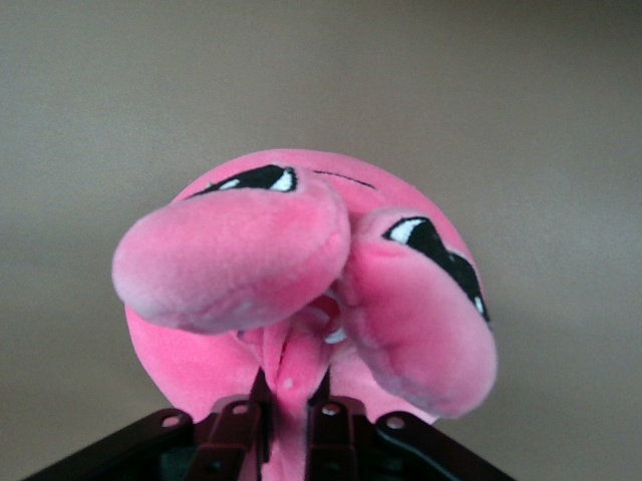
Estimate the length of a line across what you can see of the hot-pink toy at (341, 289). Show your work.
Real span ≈ 20.0 cm
Endpoints: (146, 368), (462, 241)
Span in the image = √((462 - 146)² + (368 - 241)²) = 341 px
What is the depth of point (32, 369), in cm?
25.9
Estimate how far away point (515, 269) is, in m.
0.268
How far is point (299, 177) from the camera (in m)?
0.128
